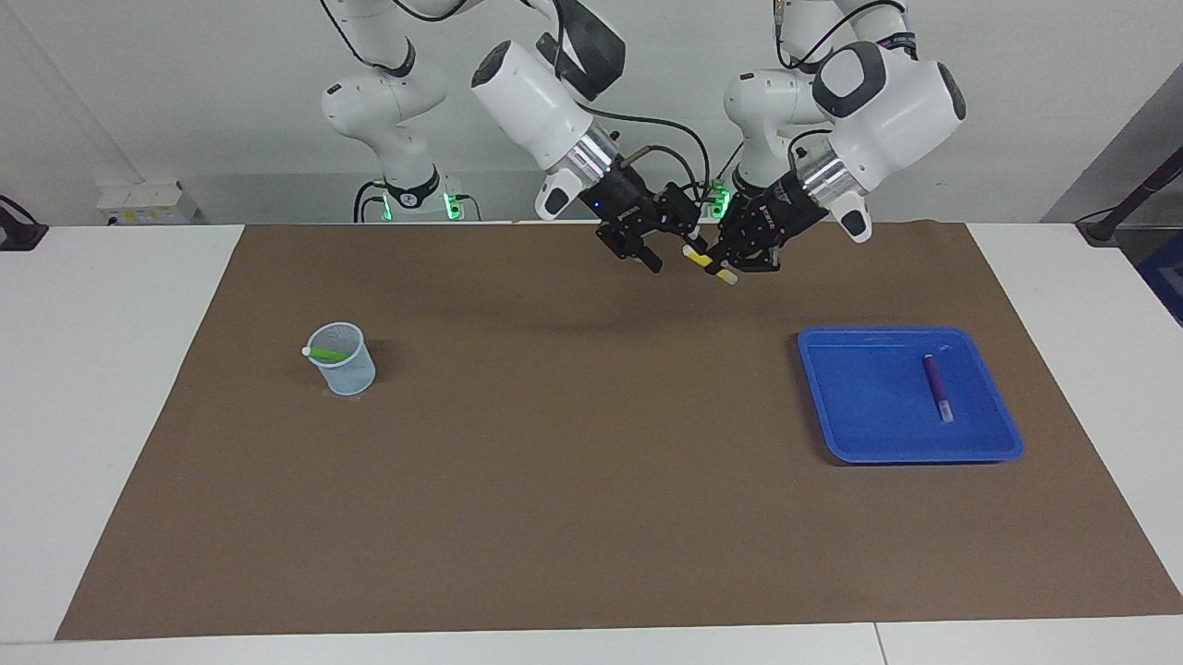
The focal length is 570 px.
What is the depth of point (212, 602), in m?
0.795
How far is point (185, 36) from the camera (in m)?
1.493
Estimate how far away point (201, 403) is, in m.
0.967
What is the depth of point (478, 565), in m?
0.831
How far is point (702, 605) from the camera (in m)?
0.801
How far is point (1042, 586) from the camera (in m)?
0.827
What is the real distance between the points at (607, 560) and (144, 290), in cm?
102.6
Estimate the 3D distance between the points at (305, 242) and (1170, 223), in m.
3.336
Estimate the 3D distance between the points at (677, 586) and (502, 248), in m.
0.733
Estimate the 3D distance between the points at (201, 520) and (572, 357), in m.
0.631
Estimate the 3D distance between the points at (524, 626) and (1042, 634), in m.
0.721
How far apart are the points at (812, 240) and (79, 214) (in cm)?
234.6
